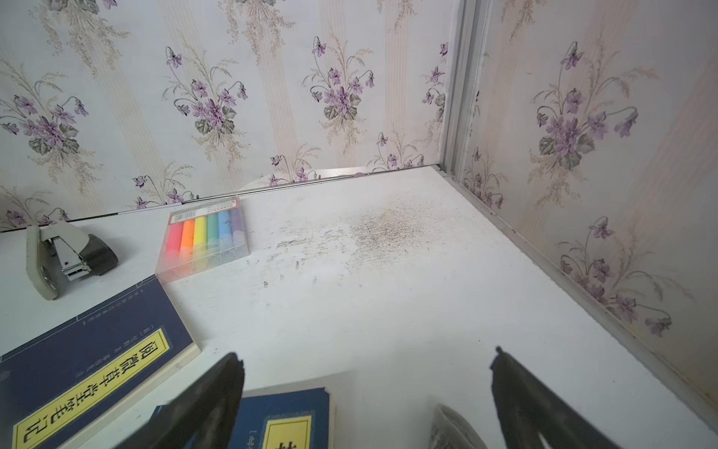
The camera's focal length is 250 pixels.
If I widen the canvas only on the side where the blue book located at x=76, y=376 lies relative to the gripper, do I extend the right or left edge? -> left
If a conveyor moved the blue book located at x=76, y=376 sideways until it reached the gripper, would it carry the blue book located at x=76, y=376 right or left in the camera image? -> right
